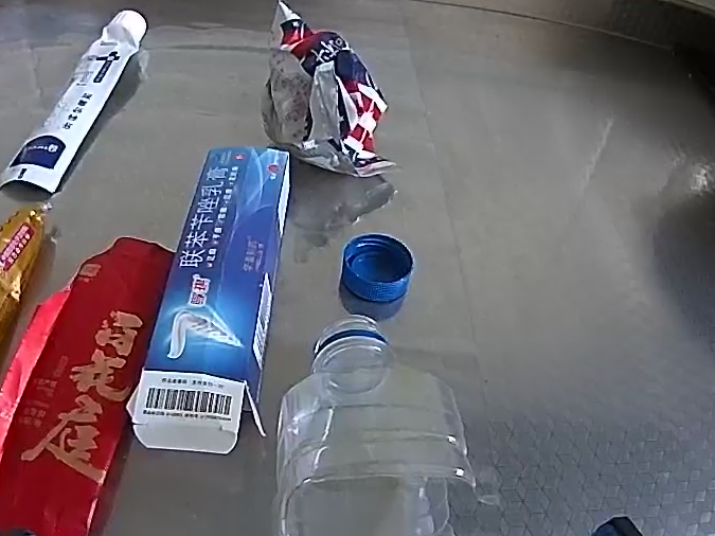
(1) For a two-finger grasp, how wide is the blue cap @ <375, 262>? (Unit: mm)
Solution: About 32 millimetres.
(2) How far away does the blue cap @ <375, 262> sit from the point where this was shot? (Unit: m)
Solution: It's 0.304 metres away.
